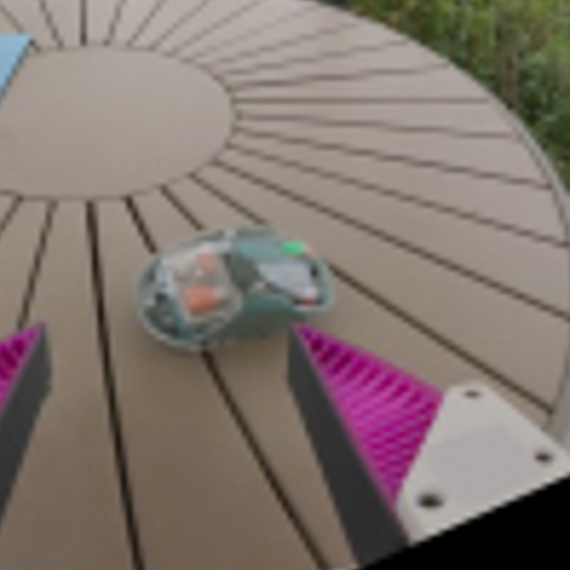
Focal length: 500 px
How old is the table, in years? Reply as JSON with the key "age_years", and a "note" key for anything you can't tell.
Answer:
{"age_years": null, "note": "The table's age can't be told from the photo."}
Report the depth difference of the round worktop seen at (77, 106) with respect to the mouse seen at (233, 290).
Answer:
Just about 12.2 cm.
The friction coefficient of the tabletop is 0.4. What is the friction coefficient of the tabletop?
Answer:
The friction coefficient of the tabletop is 0.4.
How far away does the point at (71, 526) sit from the point where this was shot?
Answer:
The camera is 17.0 cm from the point at (71, 526).
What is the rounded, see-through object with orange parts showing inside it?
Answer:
It looks like a transparent computer mouse.
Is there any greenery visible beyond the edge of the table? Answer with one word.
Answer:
Yes
